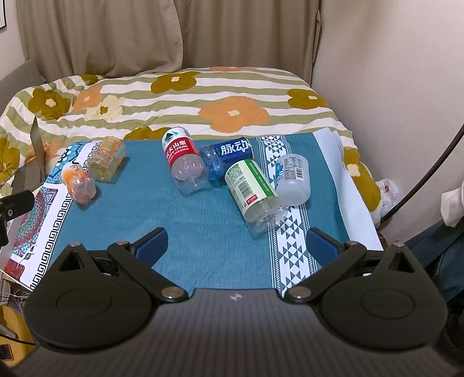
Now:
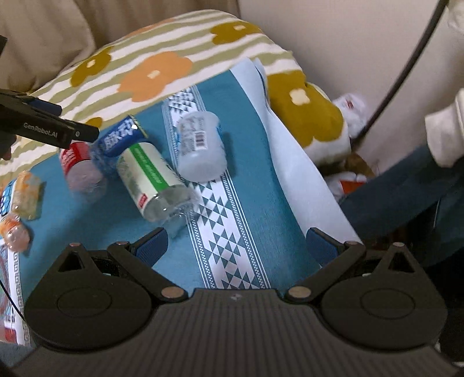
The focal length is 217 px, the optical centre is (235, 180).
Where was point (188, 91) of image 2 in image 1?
[277, 138]
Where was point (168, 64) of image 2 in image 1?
[248, 109]
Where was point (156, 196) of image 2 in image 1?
[262, 200]
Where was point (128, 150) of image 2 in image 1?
[243, 161]
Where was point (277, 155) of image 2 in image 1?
[344, 200]
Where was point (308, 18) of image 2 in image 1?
[370, 105]
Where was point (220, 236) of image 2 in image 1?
[292, 246]
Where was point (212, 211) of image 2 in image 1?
[289, 227]
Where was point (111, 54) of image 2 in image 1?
[196, 78]
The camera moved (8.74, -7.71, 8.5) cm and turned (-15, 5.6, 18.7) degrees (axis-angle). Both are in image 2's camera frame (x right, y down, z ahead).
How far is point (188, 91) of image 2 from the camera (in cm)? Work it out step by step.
Match in image 1: (277, 138)
Lens distortion: too large to triangulate
Estimated depth: about 36.7 cm
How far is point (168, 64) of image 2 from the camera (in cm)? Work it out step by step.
Match in image 1: (248, 109)
Lens distortion: too large to triangulate
Estimated depth: about 70.0 cm
